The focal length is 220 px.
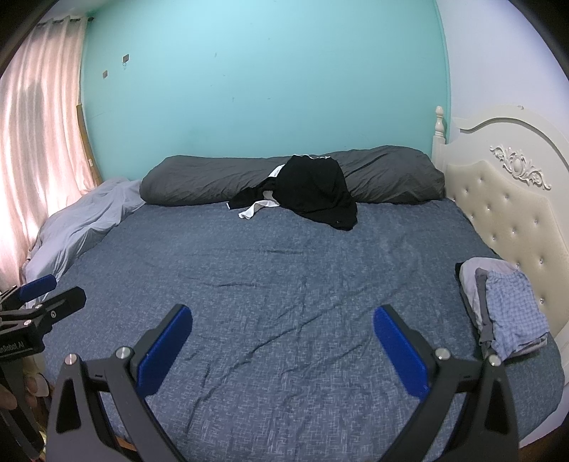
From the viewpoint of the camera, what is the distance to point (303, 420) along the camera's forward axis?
324 millimetres

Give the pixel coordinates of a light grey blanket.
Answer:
(82,220)

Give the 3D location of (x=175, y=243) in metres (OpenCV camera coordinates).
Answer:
(-0.464, -0.001, 0.867)

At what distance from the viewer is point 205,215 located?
1058 millimetres

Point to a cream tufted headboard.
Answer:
(505, 210)

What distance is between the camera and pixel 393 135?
1106mm

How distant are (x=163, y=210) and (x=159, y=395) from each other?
1.045 m

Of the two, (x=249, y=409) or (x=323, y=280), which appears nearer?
(x=249, y=409)

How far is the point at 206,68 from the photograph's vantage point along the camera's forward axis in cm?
98.4

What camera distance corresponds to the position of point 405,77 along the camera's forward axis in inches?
34.25

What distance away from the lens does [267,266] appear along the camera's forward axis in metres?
0.731

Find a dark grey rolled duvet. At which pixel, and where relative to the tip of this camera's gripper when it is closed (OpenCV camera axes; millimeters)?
(206,176), offset (-422, -412, 994)

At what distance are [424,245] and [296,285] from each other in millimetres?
555

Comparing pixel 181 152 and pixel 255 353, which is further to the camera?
pixel 181 152

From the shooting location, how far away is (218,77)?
3.350 ft

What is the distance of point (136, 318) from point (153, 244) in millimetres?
427

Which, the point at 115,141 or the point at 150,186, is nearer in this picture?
the point at 150,186

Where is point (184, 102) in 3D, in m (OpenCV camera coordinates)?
(-0.649, -0.938, 1.120)

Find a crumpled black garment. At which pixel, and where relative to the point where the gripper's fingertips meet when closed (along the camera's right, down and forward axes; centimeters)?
(315, 190), offset (16.1, -29.9, 91.9)

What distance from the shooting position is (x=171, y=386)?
378 mm

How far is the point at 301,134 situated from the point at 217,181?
1.898 ft
